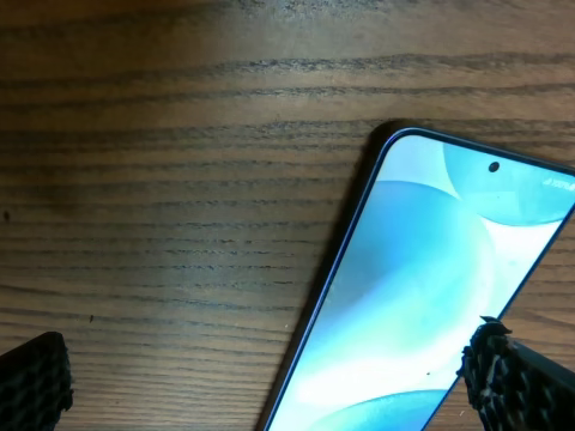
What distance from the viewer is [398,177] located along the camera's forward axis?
11.9cm

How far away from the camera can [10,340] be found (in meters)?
0.127

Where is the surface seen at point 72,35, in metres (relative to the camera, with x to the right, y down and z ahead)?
(-0.053, -0.044, 0.091)

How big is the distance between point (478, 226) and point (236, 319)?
0.291 ft

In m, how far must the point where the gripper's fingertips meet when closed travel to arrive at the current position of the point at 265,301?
0.046

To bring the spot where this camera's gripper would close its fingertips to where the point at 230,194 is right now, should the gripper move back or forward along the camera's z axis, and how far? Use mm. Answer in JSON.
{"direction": "forward", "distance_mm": 24}

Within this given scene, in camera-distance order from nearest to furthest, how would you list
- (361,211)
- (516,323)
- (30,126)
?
1. (30,126)
2. (361,211)
3. (516,323)

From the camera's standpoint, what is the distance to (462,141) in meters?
0.118

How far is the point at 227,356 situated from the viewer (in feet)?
0.489

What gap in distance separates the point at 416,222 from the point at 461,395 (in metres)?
0.111

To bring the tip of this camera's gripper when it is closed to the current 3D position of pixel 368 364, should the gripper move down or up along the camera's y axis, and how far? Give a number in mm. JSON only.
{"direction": "down", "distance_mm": 25}

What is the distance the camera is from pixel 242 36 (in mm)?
100

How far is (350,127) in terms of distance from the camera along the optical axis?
0.384 ft

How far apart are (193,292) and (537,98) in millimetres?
126

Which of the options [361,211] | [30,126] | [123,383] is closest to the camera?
[30,126]

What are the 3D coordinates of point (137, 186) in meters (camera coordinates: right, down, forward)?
(-0.044, -0.009, 0.112)

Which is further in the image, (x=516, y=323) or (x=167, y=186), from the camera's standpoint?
(x=516, y=323)

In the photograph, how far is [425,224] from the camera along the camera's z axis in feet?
0.423

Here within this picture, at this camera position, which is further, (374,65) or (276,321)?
(276,321)

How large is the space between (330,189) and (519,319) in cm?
11.0

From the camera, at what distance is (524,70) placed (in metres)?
0.120

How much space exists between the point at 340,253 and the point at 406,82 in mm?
55

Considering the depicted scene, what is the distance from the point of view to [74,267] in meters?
0.119

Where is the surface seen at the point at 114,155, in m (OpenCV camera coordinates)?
(-0.049, -0.017, 0.106)

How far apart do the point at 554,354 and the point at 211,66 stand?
196 millimetres

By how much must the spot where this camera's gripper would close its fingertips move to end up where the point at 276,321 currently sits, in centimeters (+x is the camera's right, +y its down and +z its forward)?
(0.4, 0.6, 5.1)

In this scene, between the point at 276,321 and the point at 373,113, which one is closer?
the point at 373,113
